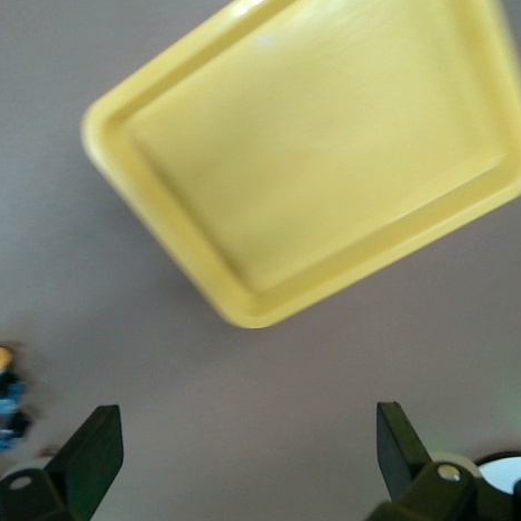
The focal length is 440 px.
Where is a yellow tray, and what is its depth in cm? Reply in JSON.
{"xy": [332, 123], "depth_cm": 38.4}
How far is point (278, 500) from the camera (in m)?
0.64
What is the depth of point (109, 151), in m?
0.37
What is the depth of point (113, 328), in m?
0.48
